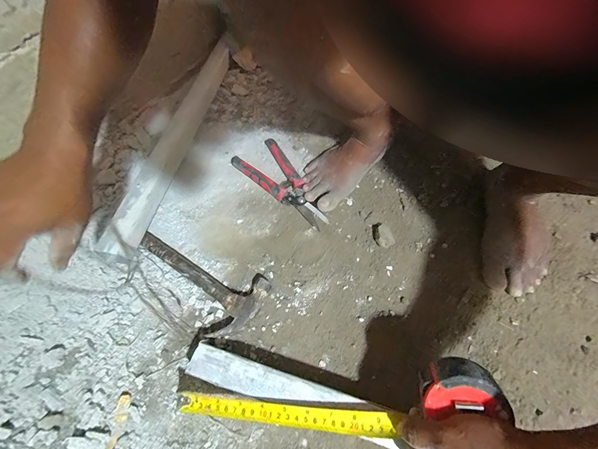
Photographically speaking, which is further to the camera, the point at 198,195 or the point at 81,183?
the point at 198,195

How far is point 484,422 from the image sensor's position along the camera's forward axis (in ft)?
0.74

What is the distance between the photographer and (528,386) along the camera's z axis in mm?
351

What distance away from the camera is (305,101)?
2.077 ft

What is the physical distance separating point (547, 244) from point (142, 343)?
656mm

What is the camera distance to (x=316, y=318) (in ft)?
1.27

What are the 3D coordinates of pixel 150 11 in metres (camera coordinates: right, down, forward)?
(-0.155, -0.222, 0.282)

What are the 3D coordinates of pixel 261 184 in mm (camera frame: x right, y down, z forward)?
(-70, -74, 499)

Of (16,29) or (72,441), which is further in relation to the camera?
(16,29)

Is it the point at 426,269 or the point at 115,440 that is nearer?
the point at 115,440

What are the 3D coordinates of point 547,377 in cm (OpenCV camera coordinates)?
(32.9, 20.2, 35.6)

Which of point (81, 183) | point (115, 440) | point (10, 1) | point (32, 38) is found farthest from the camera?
point (32, 38)

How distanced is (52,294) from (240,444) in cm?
34.8

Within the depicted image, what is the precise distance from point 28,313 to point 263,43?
732mm

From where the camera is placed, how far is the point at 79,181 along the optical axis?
0.25 metres

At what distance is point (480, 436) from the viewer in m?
0.22

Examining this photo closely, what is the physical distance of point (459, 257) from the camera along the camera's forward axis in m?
0.44

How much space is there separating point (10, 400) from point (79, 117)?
0.36 metres

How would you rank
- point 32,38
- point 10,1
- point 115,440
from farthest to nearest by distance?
point 32,38
point 10,1
point 115,440

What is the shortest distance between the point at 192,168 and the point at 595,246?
28.53 inches

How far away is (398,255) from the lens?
1.457 ft

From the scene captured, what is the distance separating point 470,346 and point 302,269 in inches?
10.10

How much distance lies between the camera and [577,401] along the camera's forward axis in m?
0.34
